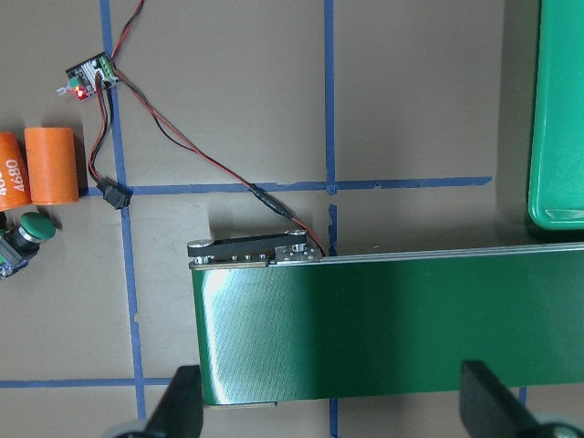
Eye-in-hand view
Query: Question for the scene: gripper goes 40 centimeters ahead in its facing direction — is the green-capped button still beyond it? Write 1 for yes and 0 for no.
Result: 0
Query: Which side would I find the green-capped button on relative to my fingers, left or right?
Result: Left.
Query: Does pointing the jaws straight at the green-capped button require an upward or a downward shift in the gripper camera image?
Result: Up.
